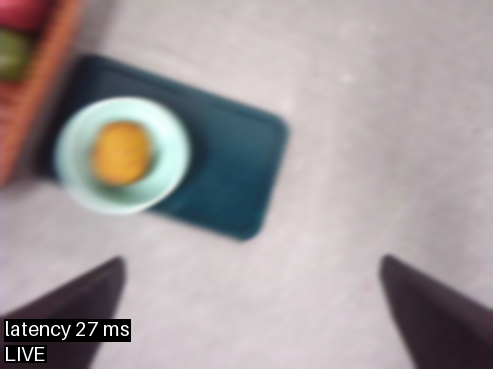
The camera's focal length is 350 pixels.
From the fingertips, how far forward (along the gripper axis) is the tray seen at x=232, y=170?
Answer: It's 0.288 meters.
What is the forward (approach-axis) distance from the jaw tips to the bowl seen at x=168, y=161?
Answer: The bowl seen at x=168, y=161: 0.259 meters.
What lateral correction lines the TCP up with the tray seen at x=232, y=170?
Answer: Just about 0.025 meters left.
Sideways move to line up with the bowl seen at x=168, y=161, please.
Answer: Best guess: 0.093 meters left.
